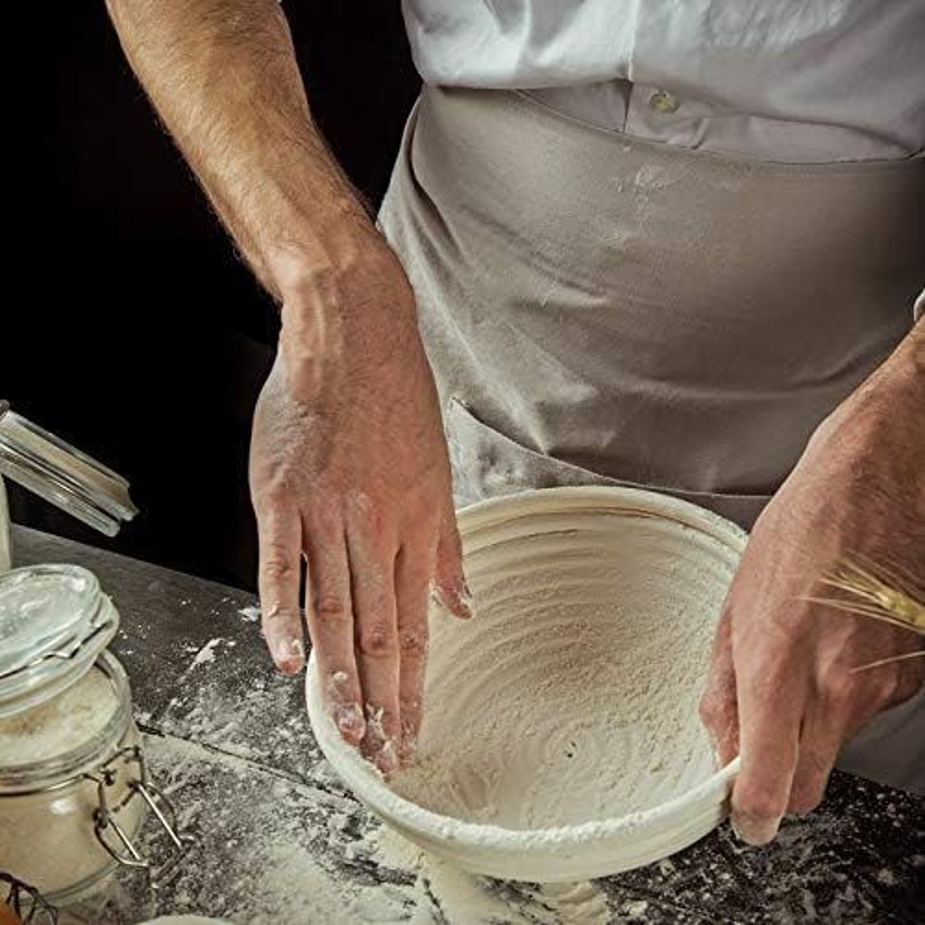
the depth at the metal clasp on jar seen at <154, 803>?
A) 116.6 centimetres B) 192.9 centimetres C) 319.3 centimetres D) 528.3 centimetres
A
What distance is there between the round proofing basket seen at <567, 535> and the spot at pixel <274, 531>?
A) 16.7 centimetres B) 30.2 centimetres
A
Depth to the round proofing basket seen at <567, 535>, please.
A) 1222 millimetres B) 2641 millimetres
A
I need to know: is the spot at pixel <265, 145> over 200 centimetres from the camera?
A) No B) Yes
A
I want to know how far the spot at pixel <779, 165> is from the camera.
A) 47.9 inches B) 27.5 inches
A
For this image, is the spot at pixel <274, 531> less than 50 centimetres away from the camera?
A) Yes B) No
B
